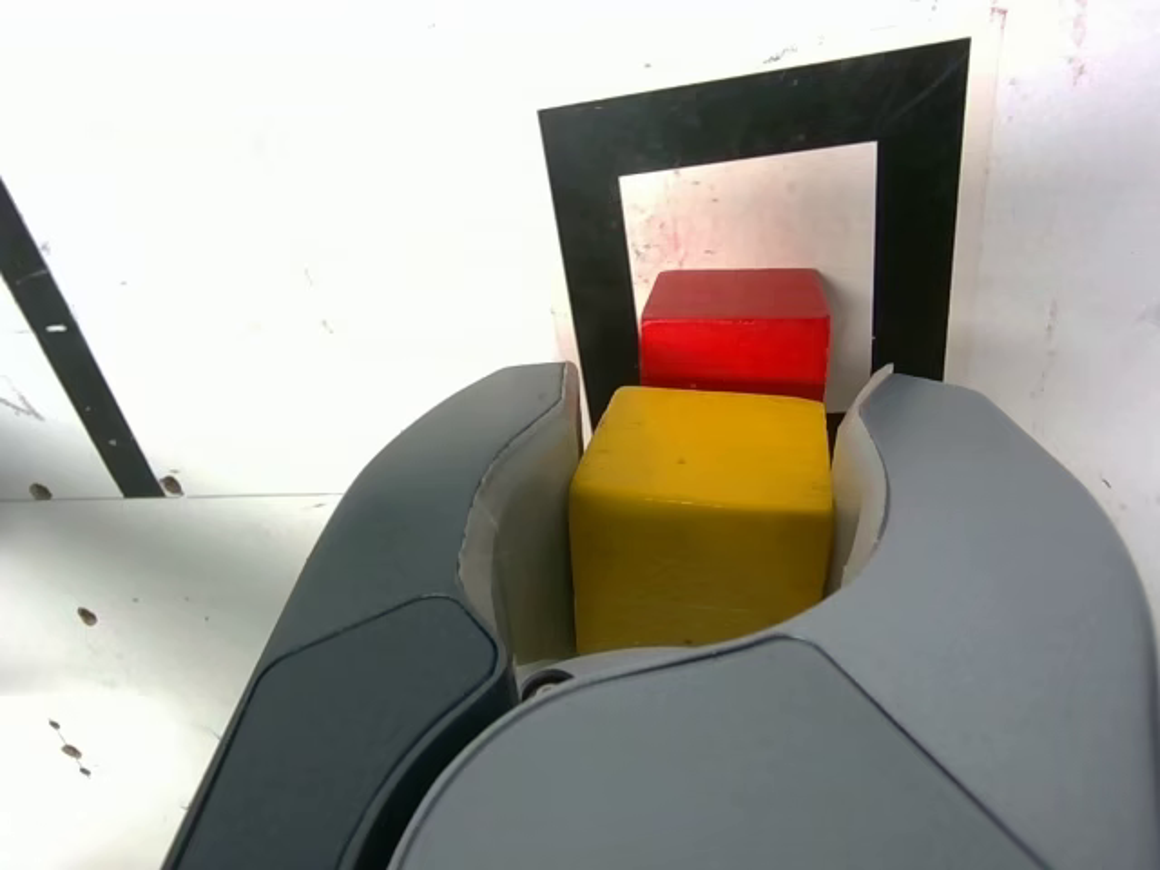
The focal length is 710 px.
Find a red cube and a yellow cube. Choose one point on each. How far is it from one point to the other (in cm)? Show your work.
Red cube: at (734, 330), depth ≈ 14.8 cm
Yellow cube: at (702, 544), depth ≈ 11.0 cm
Offset in the image plane ≈ 4.1 cm
Depth offset = 14.8 - 11.0 = 3.8 cm
Distance = √(offset in the image plane² + depth offset²) = √(4.1² + 3.8²) = 5.6 cm
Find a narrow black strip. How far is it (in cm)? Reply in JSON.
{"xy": [26, 272], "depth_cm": 23.0}
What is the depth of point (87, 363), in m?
0.24
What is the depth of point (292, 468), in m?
0.25
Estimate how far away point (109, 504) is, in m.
0.28
